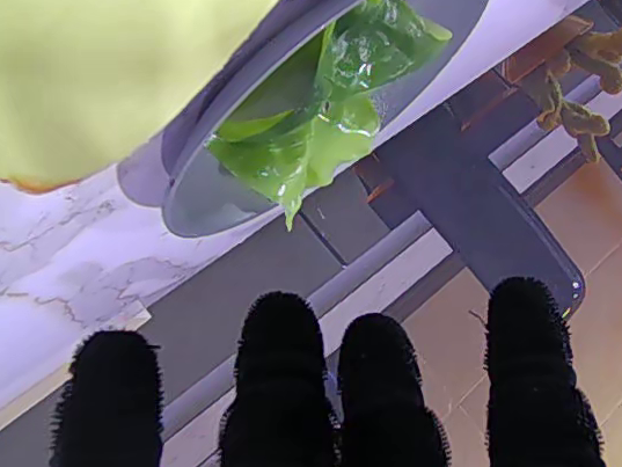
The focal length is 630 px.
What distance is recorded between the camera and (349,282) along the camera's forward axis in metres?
0.517

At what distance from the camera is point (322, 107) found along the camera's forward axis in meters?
0.284

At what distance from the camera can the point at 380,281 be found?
52.2 cm

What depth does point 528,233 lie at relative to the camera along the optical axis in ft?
1.826

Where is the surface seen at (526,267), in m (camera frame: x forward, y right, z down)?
(0.547, 0.193, 0.030)

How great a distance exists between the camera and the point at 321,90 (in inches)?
10.88

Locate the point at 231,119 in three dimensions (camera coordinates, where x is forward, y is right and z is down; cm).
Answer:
(25.3, -3.0, -4.3)

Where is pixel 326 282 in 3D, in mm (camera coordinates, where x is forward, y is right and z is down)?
(516, 14, 40)

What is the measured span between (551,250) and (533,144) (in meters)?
0.105

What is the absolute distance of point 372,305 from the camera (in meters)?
0.515

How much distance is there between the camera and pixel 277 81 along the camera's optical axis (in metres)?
0.255

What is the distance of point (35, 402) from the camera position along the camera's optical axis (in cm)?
45.2

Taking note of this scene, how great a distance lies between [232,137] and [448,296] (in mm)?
317

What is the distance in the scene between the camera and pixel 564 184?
57.7 centimetres

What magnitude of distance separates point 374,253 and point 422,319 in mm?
68

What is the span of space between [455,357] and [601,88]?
0.317m
